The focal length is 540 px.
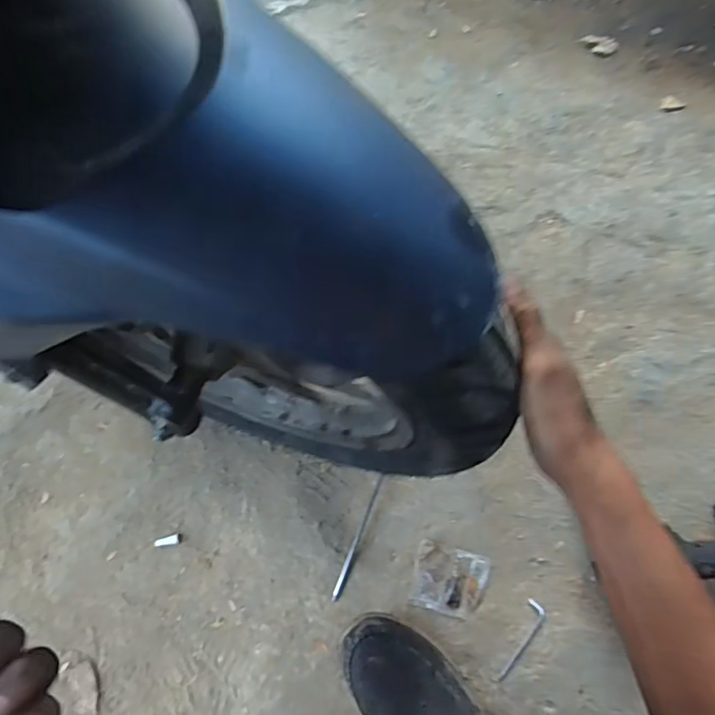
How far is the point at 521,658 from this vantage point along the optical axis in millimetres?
609

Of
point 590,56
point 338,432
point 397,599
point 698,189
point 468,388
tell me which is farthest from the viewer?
point 590,56

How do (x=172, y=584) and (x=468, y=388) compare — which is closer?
(x=468, y=388)

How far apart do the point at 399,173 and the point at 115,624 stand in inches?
24.38

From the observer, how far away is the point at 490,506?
26.52 inches

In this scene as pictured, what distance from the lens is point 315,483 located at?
68.3 centimetres

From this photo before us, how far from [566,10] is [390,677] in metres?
1.09

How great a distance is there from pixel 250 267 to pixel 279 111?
0.213 feet

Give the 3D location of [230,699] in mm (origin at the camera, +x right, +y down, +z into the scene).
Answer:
(-142, 383, 607)

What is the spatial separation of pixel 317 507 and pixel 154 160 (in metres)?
0.54

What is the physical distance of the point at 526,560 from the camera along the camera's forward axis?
65.2 cm

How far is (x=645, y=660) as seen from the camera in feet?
1.05

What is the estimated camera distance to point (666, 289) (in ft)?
2.53

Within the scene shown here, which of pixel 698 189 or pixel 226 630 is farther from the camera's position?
pixel 698 189

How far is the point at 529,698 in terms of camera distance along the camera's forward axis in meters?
0.59

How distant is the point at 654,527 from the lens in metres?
0.32

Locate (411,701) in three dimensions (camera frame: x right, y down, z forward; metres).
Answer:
(0.054, 0.341, 0.535)

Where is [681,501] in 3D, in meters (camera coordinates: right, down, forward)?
(0.404, 0.180, 0.675)

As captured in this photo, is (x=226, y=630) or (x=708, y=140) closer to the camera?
(x=226, y=630)

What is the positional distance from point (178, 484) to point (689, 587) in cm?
55.2

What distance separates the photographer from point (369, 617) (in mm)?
569

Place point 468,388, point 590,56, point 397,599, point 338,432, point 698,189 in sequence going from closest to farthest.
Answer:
point 468,388
point 338,432
point 397,599
point 698,189
point 590,56

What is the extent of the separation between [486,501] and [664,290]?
40.0 centimetres
